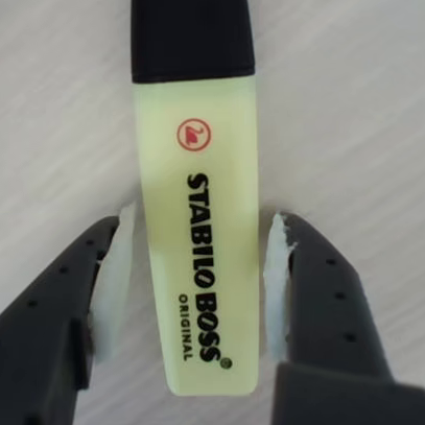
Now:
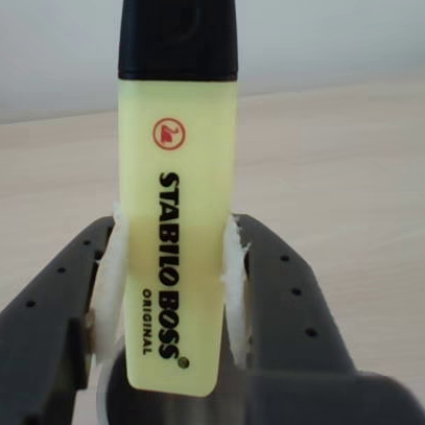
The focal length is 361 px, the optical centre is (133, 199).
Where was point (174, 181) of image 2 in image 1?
moved
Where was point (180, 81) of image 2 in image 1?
moved
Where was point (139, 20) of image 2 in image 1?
on the gripper
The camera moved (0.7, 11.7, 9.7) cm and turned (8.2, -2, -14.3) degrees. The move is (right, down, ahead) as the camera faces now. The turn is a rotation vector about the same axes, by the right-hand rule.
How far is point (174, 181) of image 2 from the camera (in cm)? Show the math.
Same point in image 1: it moved, so can't triangulate
Depth ≈ 11.3 cm
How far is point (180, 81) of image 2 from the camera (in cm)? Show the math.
Same point in image 1: it moved, so can't triangulate
Depth ≈ 10.5 cm
